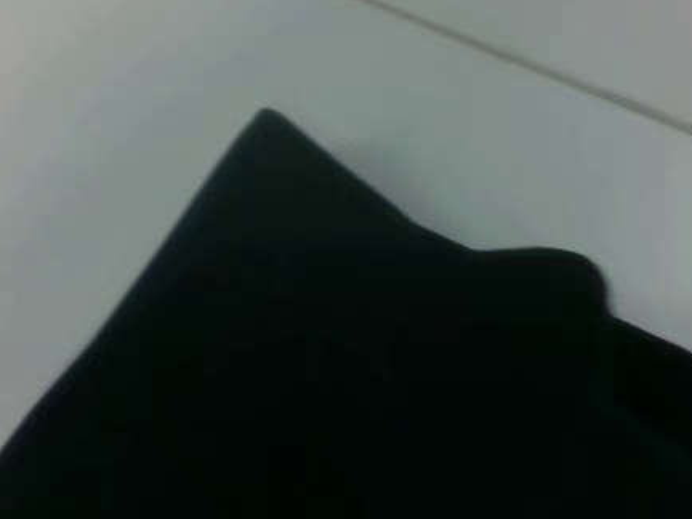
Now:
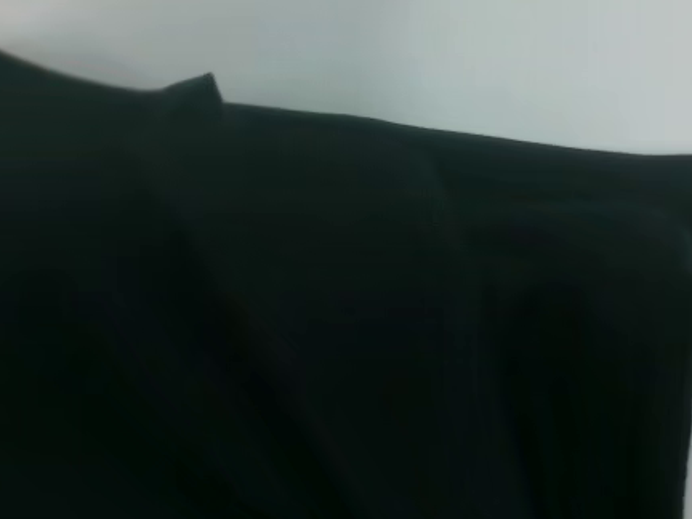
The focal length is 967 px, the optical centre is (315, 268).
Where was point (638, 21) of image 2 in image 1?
out of view
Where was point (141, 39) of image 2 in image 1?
[532, 213]
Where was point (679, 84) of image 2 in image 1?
out of view
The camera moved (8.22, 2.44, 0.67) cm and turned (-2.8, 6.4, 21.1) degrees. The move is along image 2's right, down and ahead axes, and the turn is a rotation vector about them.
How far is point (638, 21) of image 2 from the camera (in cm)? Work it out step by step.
Match in image 1: out of view, so can't triangulate
Estimated depth ≈ 29.3 cm
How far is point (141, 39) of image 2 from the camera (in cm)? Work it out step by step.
Match in image 1: (532, 213)
Lens distortion: small
Corrected for the turn = (532, 213) rotated by (2.8, -6.4, -21.1) degrees = (382, 114)
Parallax in x = 382 - 141 = 241 px
Pixels from centre = 382 - 315 = 67 px
Depth = (focal length × move right - pixels from centre × move ahead) / parallax = (967 × 8.22 - 67 × 0.67) / 241 = (7948.74 - 44.89) / 241 = 7903.85 / 241 = 32.8 cm
